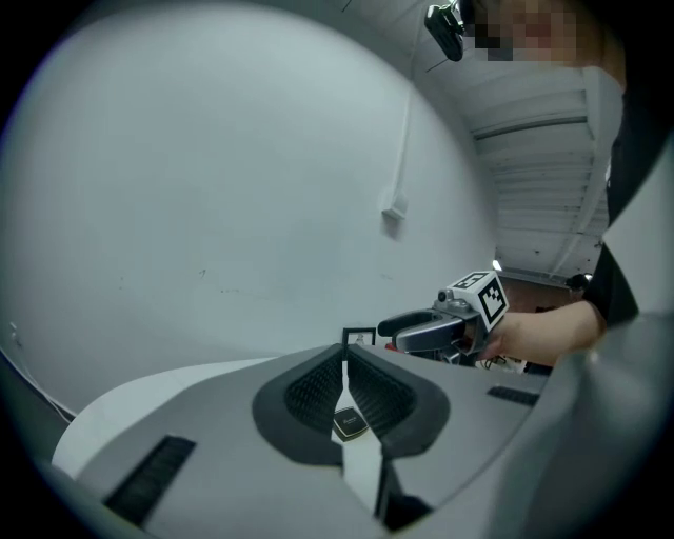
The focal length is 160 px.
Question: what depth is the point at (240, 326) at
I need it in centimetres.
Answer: Roughly 37.9cm

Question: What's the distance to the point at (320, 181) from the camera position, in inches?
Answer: Roughly 16.9in

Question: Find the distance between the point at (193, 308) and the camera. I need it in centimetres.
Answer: Roughly 31.5cm

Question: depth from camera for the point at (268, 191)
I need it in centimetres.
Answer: Roughly 36.9cm

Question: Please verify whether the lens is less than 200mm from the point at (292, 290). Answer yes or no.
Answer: No

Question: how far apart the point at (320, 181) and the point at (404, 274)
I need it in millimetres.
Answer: Roughly 494mm

